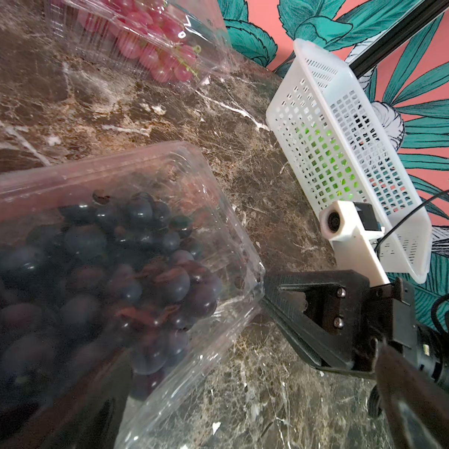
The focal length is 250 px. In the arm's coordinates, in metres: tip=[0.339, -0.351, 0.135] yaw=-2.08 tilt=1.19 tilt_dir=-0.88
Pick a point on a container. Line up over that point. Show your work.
Container: pixel (165, 41)
Where the gripper would land: (132, 374)
Error right in the image ≈ -0.054 m (measured parallel to the ground, though from here the point appears right of the landing spot)
Error up in the image ≈ 0.241 m
Image right, in the arm's axes = (cos(yaw), sin(yaw)) = (cos(-2.08), sin(-2.08)) = (-0.487, -0.873)
Image up, in the arm's axes = (-sin(yaw), cos(yaw)) = (0.873, -0.487)
Move = error right × image right + error up × image up = -0.054 × (-0.487, -0.873) + 0.241 × (0.873, -0.487) = (0.237, -0.070) m
Goal = tip + move = (0.339, -0.351) + (0.237, -0.070) = (0.576, -0.421) m
Distance to move = √(0.237² + (-0.070)²) = 0.247 m
Lined up to begin with (within 0.02 m)? 0.247 ≥ 0.02, so no
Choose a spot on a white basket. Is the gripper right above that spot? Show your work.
White basket: pixel (322, 120)
Where the gripper would land: (132, 374)
Error right in the image ≈ 0.139 m
Error up in the image ≈ 0.266 m
Image right, in the arm's axes = (cos(yaw), sin(yaw)) = (cos(-2.08), sin(-2.08)) = (-0.487, -0.873)
Image up, in the arm's axes = (-sin(yaw), cos(yaw)) = (0.873, -0.487)
Move = error right × image right + error up × image up = 0.139 × (-0.487, -0.873) + 0.266 × (0.873, -0.487) = (0.165, -0.251) m
Goal = tip + move = (0.339, -0.351) + (0.165, -0.251) = (0.504, -0.602) m
Distance to move = √(0.165² + (-0.251)²) = 0.300 m
Lined up (within 0.02 m)? 0.300 ≥ 0.02, so no
